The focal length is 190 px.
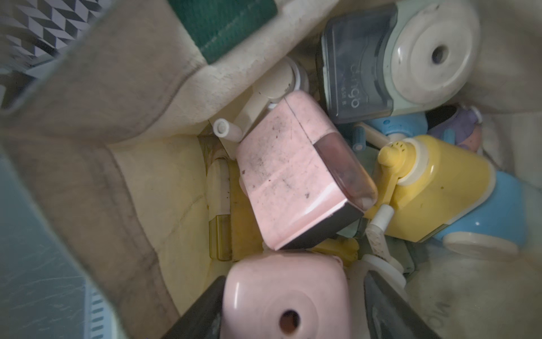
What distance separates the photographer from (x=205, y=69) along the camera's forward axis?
0.287 ft

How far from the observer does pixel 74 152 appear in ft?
0.223

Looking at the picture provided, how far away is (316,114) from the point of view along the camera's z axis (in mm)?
114

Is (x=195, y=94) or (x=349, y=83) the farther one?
(x=349, y=83)

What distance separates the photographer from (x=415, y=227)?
15.5 centimetres

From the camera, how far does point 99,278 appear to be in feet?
0.227

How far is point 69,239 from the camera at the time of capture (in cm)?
6.3

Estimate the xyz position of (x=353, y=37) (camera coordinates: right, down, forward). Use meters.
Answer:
(0.049, -0.081, 0.121)

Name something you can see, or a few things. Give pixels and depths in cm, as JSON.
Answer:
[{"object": "pink sharpener", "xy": [282, 296], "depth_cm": 7.8}]

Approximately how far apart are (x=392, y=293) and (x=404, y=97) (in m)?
0.108

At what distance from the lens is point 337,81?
0.429 feet

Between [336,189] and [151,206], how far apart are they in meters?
0.097

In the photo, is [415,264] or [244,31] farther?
[415,264]

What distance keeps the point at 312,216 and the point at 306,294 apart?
0.035 metres

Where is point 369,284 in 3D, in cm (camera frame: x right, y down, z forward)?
(4.1, 4.6, 8.4)

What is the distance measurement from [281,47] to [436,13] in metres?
0.087

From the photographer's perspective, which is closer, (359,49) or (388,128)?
(359,49)

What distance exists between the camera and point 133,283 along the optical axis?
3.25 inches
